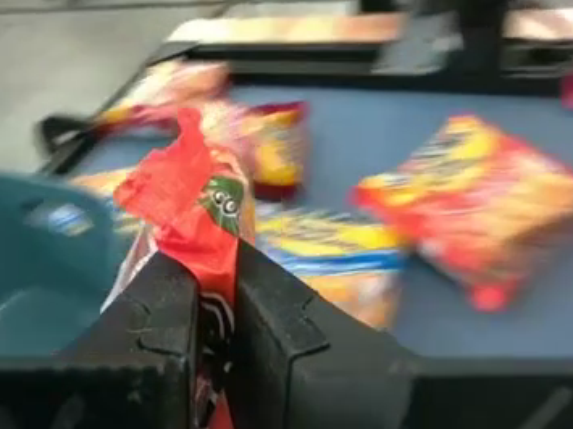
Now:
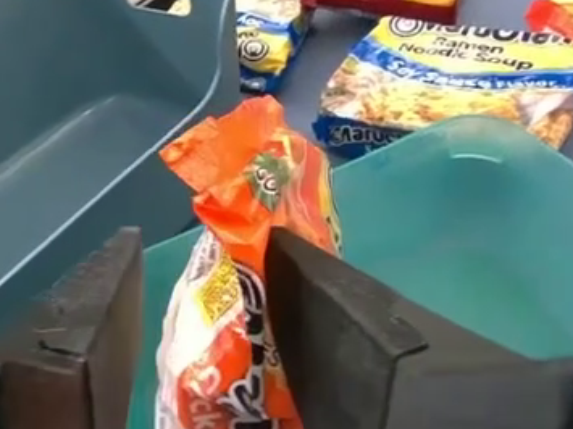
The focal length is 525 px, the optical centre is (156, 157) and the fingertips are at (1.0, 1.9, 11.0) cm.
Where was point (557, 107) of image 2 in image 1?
[386, 287]
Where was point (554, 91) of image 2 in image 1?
[381, 272]
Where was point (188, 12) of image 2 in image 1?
[80, 230]
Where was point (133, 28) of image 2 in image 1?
[30, 235]
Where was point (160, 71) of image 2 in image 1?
[59, 266]
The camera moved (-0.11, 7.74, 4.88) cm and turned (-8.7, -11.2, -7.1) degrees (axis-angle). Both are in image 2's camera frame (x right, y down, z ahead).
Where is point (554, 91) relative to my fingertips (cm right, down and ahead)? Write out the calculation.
Match in image 1: (381, 272)
Lens distortion: small
With the camera's turn undone = (381, 272) rotated by (8.7, 11.2, 7.1) degrees = (494, 234)
Disparity in y = 234 - 91 = 143 px
Pixels from centre = 234 - 157 = 77 px
Depth = (focal length * move down - pixels from centre * move ahead) / disparity = (525 * 7.74 - 77 * 4.88) / 143 = (4063.5 - 375.76) / 143 = 3687.74 / 143 = 25.8 cm
Right of the camera: about 19.9 cm
Down from the camera: about -3.3 cm
From the fingertips = (right, down, depth) - fingertips = (19.9, -3.3, 25.8) - (1.0, 1.9, 11.0) = (18.9, -5.2, 14.8) cm
Would the fingertips close on that exact spot? no
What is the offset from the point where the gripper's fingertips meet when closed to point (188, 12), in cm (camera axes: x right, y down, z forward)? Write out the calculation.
Match in image 1: (80, 230)
Lens distortion: small
With the camera's turn undone = (80, 230) rotated by (8.7, 11.2, 7.1) degrees = (180, 146)
Disparity in y = 146 - 12 = 134 px
Pixels from centre = 146 - 157 = -11 px
Depth = (focal length * move down - pixels from centre * move ahead) / disparity = (525 * 7.74 - (-11) * 4.88) / 134 = (4063.5 - (-53.68)) / 134 = 4117.18 / 134 = 30.7 cm
Right of the camera = (x - centre x) * depth / focal length = (188 - 156) * 30.7 / 525 = 1.9 cm
Down from the camera = (y - centre y) * depth / focal length = (12 - 157) * 30.7 / 525 = -8.5 cm
From the fingertips = (right, down, depth) - fingertips = (1.9, -8.5, 30.7) - (1.0, 1.9, 11.0) = (0.9, -10.4, 19.7) cm
Would the fingertips close on that exact spot? no
